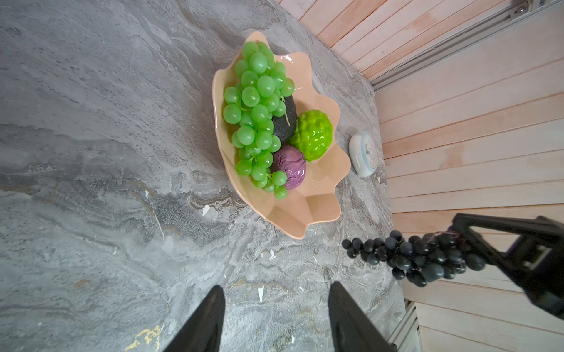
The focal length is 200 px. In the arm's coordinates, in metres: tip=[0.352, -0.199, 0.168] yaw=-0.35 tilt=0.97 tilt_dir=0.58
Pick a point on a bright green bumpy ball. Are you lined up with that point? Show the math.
Bright green bumpy ball: at (312, 138)
Spot straight below the gripper: (176, 265)
Gap right in the image ≈ 0.142 m
Gap up in the image ≈ 0.152 m
Image right, in the arm's axes = (cos(yaw), sin(yaw)) = (cos(-0.35), sin(-0.35)) = (0.939, -0.343)
Image up, in the arm's axes = (-sin(yaw), cos(yaw)) = (0.343, 0.939)
Move = gap right * image right + gap up * image up = 0.142 * (0.939, -0.343) + 0.152 * (0.343, 0.939) = (0.185, 0.094) m
New position = tip + move = (0.352, -0.199) + (0.185, 0.094) = (0.537, -0.105) m
Distance to move = sqrt(0.185^2 + 0.094^2) = 0.208 m
Lined up (within 0.02 m)? 0.208 >= 0.02, so no
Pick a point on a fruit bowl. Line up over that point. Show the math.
Fruit bowl: at (310, 206)
Spot straight below the gripper: (176, 265)
Gap right in the image ≈ 0.173 m
Gap up in the image ≈ 0.068 m
Image right, in the arm's axes = (cos(yaw), sin(yaw)) = (cos(-0.35), sin(-0.35)) = (0.939, -0.343)
Image up, in the arm's axes = (-sin(yaw), cos(yaw)) = (0.343, 0.939)
Move = gap right * image right + gap up * image up = 0.173 * (0.939, -0.343) + 0.068 * (0.343, 0.939) = (0.186, 0.005) m
New position = tip + move = (0.352, -0.199) + (0.186, 0.005) = (0.538, -0.194) m
Distance to move = sqrt(0.186^2 + 0.005^2) = 0.186 m
Lined up before the move (within 0.02 m)? 0.186 >= 0.02, so no
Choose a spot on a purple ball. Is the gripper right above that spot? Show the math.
Purple ball: at (288, 162)
Spot straight below the gripper: (176, 265)
Gap right in the image ≈ 0.110 m
Gap up in the image ≈ 0.116 m
Image right, in the arm's axes = (cos(yaw), sin(yaw)) = (cos(-0.35), sin(-0.35)) = (0.939, -0.343)
Image up, in the arm's axes = (-sin(yaw), cos(yaw)) = (0.343, 0.939)
Move = gap right * image right + gap up * image up = 0.110 * (0.939, -0.343) + 0.116 * (0.343, 0.939) = (0.143, 0.071) m
New position = tip + move = (0.352, -0.199) + (0.143, 0.071) = (0.495, -0.128) m
Distance to move = sqrt(0.143^2 + 0.071^2) = 0.160 m
Lined up (within 0.02 m)? 0.160 >= 0.02, so no
